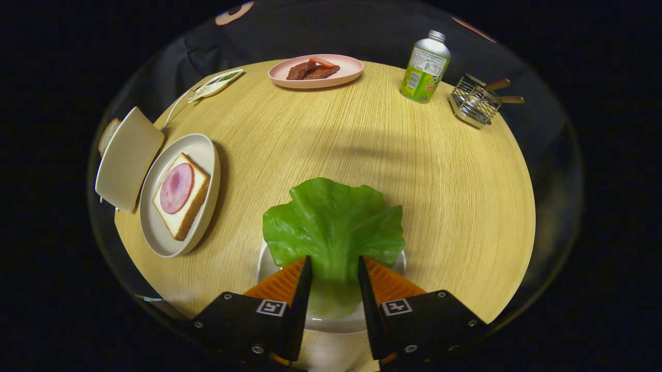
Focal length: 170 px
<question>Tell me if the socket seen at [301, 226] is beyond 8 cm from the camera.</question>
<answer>I'd need a view that shows the socket, and this one doesn't.</answer>
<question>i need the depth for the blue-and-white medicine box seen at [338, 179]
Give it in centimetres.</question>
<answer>No blue-and-white medicine box in view, so I can't say.</answer>
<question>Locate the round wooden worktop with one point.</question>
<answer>[424, 170]</answer>
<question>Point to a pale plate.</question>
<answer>[204, 150]</answer>
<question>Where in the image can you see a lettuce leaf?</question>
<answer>[333, 227]</answer>
